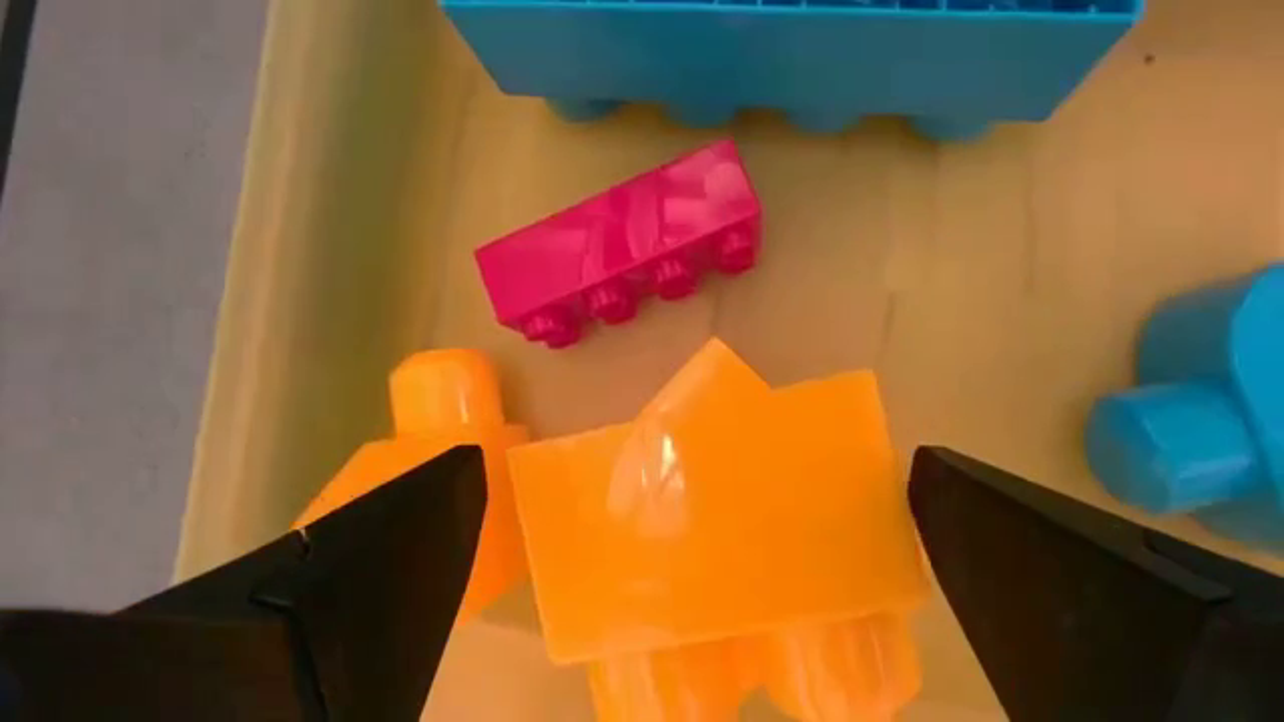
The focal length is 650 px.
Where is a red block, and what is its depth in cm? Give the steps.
Pixel: (624, 239)
Edges: (494, 309), (755, 195)
Size in pixels = sqrt((755 - 494)^2 + (309 - 195)^2) = 285 px
True size ≈ 6.3 cm
Depth = focal length * true size / size in pixels = 650 * 6.3 / 285 = 14.4 cm
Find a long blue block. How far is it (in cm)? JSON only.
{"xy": [781, 49], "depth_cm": 12.7}
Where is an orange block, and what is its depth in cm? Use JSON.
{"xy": [701, 500], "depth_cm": 10.5}
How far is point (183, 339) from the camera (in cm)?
20.0
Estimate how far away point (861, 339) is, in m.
0.166
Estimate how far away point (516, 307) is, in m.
0.146
